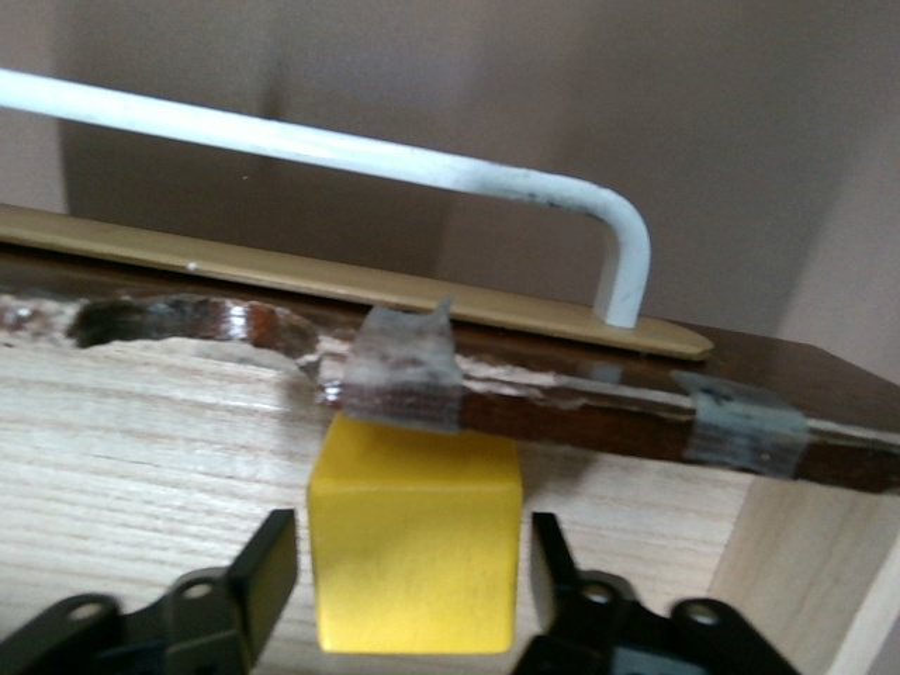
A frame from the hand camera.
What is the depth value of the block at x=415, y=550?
126 mm
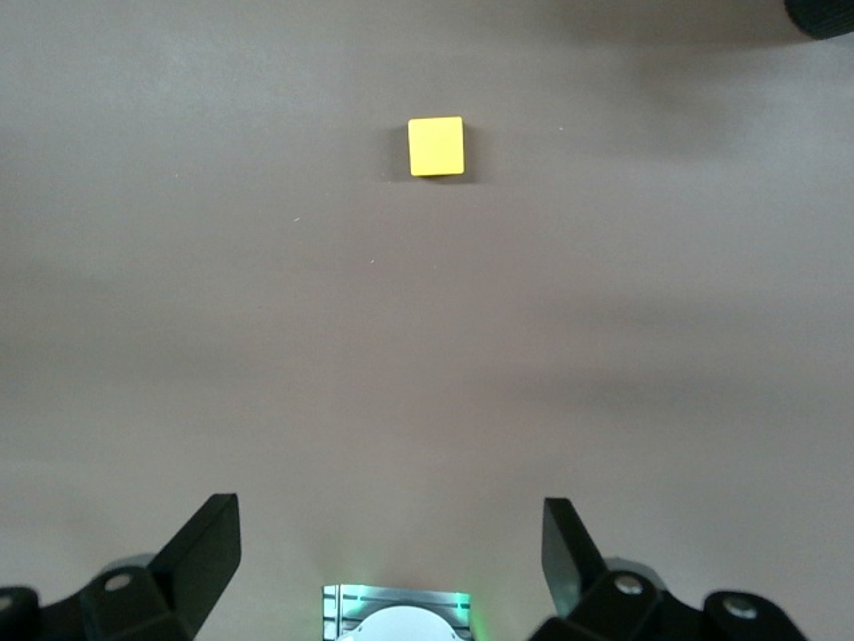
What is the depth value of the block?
473 mm
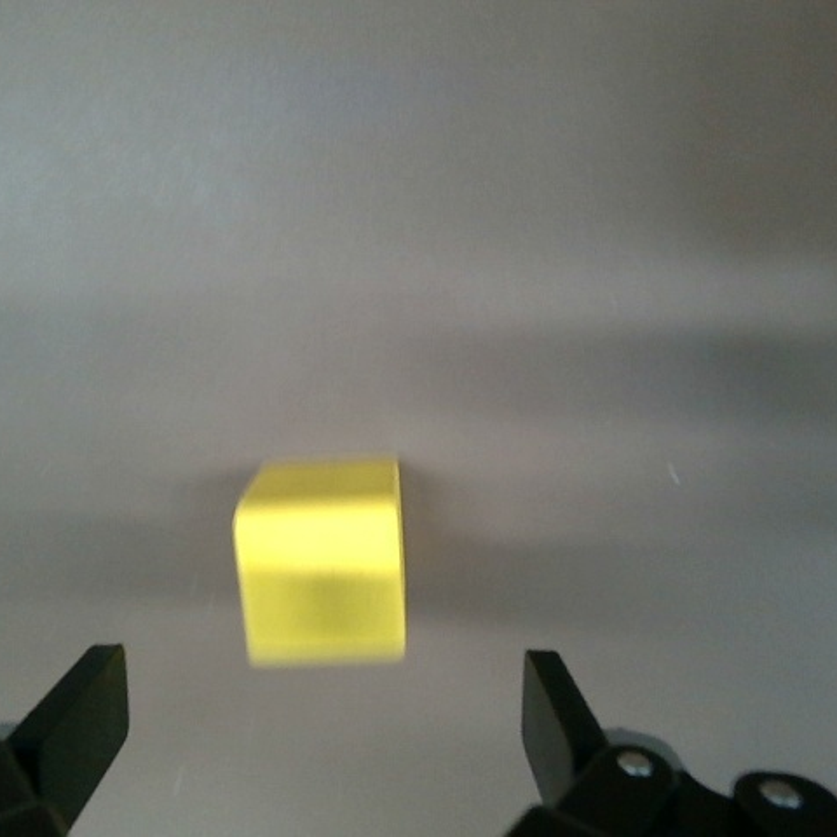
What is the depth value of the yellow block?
203 mm
